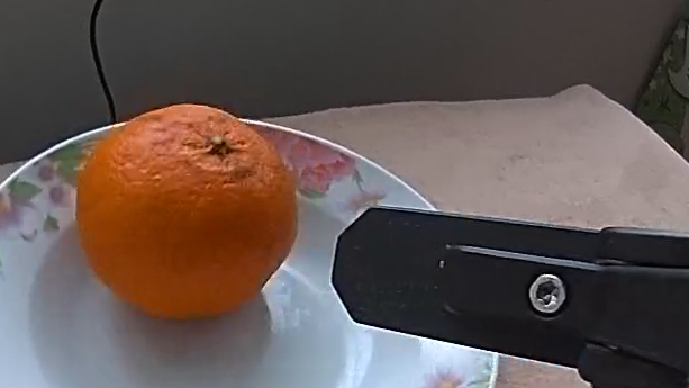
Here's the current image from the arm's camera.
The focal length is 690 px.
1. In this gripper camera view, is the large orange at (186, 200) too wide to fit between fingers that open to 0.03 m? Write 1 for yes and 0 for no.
1
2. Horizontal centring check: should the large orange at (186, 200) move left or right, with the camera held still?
right
